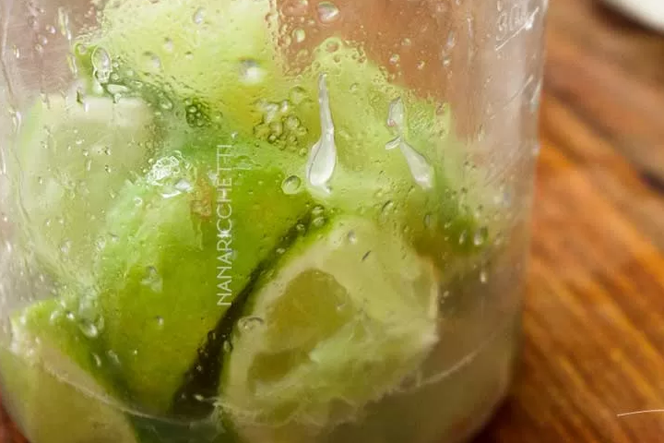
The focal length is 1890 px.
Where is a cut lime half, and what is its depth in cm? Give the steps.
Location: (328, 337)
Endpoints: (244, 441), (406, 244)
Apparent span = √((406 − 244)² + (441 − 244)²) = 255 px
True span ≈ 3.7 cm
Distance from the camera = focal length × true span ÷ apparent span = 1890 × 3.7 ÷ 255 = 27.4 cm
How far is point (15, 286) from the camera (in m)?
0.290
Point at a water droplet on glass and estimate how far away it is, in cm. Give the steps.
Location: (324, 143)
Endpoints: (319, 189), (325, 76)
Apparent span = √((325 − 319)² + (189 − 76)²) = 113 px
True span ≈ 1.6 cm
Distance from the camera = focal length × true span ÷ apparent span = 1890 × 1.6 ÷ 113 = 26.8 cm
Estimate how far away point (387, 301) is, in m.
0.277
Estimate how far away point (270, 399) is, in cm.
27.6
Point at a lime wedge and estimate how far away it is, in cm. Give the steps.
Location: (186, 258)
Endpoints: (123, 380), (255, 145)
Apparent span = √((255 − 123)² + (380 − 145)²) = 270 px
True span ≈ 3.8 cm
Distance from the camera = focal length × true span ÷ apparent span = 1890 × 3.8 ÷ 270 = 26.6 cm
